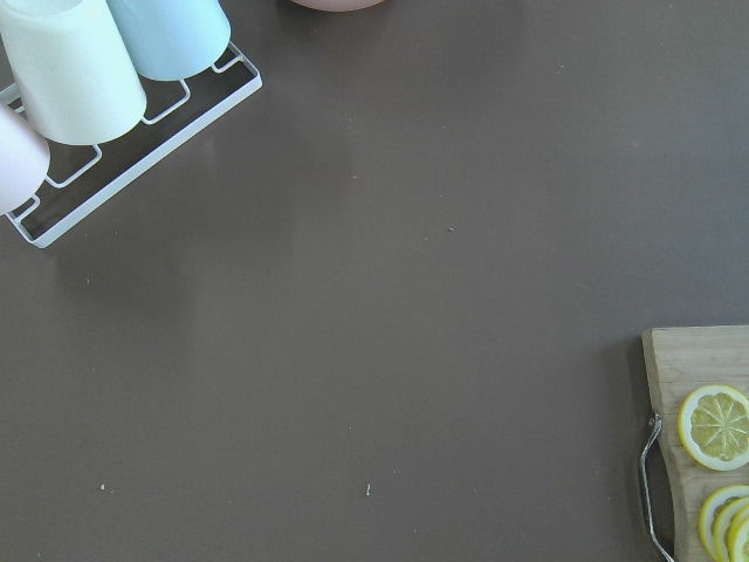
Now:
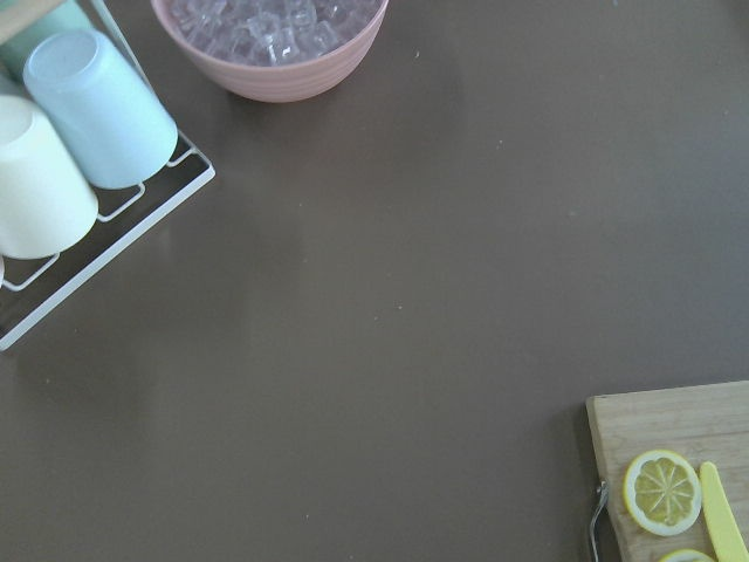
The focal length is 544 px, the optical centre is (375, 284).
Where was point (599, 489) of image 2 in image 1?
[652, 422]
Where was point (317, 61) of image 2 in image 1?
out of view
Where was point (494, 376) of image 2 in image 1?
[546, 303]
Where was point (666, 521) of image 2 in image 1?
[721, 456]
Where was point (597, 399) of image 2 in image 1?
[655, 332]
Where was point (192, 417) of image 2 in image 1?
[233, 327]
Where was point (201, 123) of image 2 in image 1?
[249, 29]
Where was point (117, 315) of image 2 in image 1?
[159, 222]
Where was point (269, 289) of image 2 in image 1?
[316, 204]
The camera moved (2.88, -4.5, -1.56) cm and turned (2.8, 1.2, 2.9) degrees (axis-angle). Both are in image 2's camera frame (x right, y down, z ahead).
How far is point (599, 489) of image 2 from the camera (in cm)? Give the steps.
Same point in image 1: (652, 422)
Lens distortion: small
Without the rotation = (652, 422) rotated by (-2.8, -1.2, -2.9) degrees = (649, 435)
Shift in y = 435 - 489 = -54 px
Pixels from centre = 435 - 284 = 151 px
Depth = (focal length * move down - pixels from centre * move ahead) / shift = (544 * (-4.5) - 151 * (-1.56)) / (-54) = (-2448 - (-235.56)) / (-54) = -2212.44 / (-54) = 41.0 cm
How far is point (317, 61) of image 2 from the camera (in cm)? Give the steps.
Same point in image 1: out of view, so can't triangulate
Depth by eye ≈ 42.7 cm
